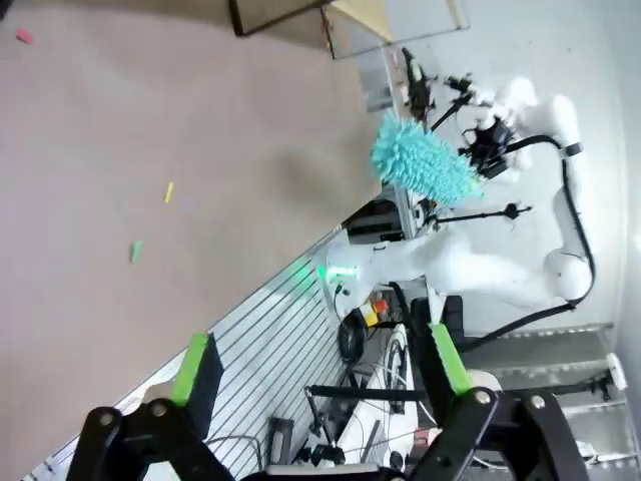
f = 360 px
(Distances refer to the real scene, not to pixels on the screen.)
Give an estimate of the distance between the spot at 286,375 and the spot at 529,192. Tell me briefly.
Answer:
Close to 311.8 cm.
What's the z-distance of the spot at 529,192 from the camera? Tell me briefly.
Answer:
About 302.4 cm.
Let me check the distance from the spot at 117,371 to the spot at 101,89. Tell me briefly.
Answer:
Roughly 29.7 cm in a straight line.
